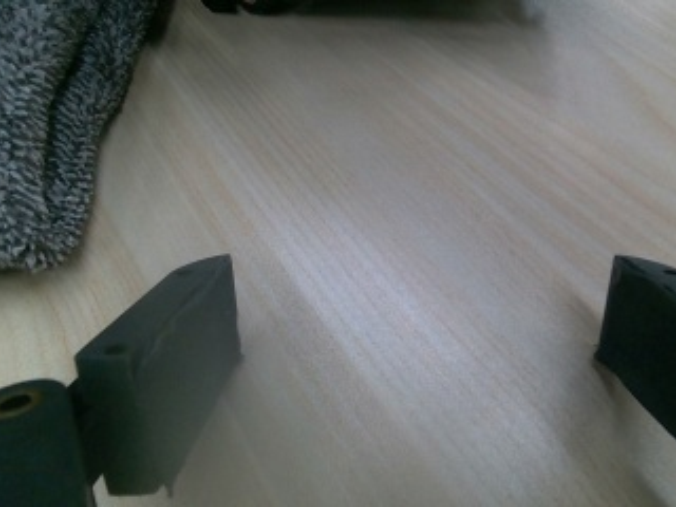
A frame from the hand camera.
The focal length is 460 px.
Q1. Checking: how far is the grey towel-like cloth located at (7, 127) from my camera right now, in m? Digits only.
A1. 0.107

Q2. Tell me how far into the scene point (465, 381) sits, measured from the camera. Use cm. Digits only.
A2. 9.7

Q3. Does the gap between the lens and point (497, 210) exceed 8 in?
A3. no

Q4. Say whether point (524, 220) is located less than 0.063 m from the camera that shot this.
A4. no

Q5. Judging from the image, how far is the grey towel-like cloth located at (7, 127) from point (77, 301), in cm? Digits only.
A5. 4.1

